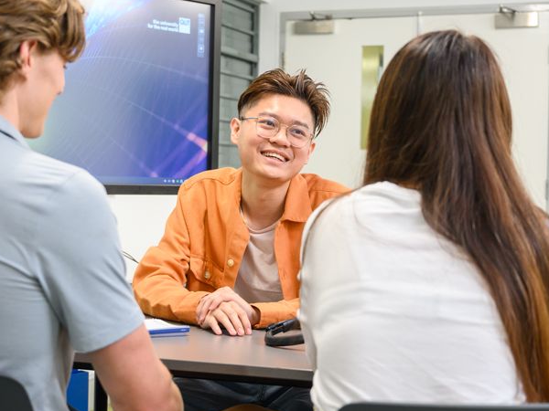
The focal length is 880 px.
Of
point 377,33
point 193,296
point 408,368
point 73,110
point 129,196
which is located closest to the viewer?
point 408,368

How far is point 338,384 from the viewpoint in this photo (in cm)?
119

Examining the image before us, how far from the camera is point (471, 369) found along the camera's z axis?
1158mm

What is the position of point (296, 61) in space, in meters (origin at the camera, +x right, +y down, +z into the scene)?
(0.16, -1.05, 6.39)

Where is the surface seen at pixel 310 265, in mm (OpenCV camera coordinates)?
(52, 86, 1266)

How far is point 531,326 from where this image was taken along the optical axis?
1191mm

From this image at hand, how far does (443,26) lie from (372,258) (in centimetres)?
504

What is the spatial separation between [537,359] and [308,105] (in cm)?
139

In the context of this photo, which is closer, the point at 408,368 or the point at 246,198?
the point at 408,368

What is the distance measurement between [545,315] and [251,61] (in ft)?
17.6

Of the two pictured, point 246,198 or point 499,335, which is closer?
point 499,335

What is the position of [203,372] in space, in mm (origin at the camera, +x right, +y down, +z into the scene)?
(-131, 309, 1636)

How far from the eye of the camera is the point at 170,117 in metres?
3.16

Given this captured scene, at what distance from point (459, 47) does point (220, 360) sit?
77 cm

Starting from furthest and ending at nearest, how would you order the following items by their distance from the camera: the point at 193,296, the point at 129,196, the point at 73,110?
the point at 129,196
the point at 73,110
the point at 193,296

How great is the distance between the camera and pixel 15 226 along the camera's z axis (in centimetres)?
113

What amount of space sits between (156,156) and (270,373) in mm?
1638

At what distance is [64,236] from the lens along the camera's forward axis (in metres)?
1.13

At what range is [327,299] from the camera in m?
1.22

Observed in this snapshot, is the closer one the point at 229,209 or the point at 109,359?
the point at 109,359

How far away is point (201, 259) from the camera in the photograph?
7.76 feet

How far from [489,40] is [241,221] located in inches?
148

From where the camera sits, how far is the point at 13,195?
1.13m
